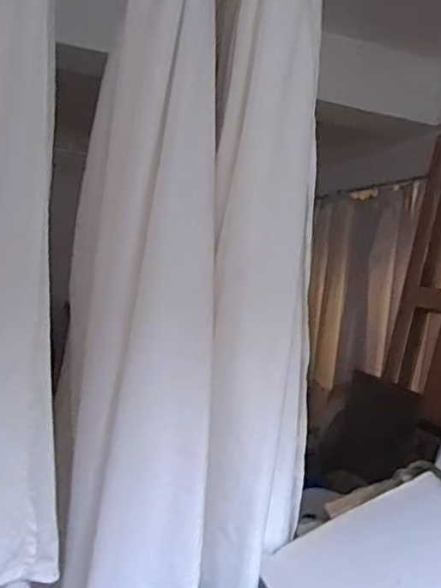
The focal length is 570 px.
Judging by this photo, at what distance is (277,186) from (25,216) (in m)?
0.33

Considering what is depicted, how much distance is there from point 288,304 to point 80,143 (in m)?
0.41

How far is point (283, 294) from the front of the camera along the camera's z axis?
2.648 feet

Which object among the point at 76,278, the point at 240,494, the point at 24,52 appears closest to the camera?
the point at 24,52

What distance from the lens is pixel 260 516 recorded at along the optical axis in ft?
2.57

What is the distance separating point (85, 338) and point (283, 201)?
0.35 meters

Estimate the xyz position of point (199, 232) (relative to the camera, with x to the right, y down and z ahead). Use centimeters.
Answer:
(-2.7, -8.6, 78.9)

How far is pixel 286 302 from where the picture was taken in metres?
0.81

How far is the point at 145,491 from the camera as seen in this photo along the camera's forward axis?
79.4 cm

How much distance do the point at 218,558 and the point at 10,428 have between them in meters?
0.33

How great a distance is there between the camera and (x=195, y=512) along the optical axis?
0.81 meters

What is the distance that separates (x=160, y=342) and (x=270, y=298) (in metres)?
0.17

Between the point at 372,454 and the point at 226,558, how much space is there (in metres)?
1.98

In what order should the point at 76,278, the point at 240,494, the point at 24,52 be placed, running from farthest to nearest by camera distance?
1. the point at 76,278
2. the point at 240,494
3. the point at 24,52

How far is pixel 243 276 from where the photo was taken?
2.663ft

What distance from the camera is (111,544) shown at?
78.7 cm

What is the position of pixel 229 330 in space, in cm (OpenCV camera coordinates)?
(1.5, 5.1, 81.1)

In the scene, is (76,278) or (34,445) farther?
(76,278)

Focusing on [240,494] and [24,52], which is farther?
[240,494]

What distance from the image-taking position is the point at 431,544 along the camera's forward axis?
31.53 inches

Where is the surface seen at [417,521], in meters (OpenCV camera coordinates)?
(0.295, 0.339, 0.837)

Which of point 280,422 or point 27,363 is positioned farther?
point 280,422

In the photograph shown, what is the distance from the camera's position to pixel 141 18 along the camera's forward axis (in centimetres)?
79.7
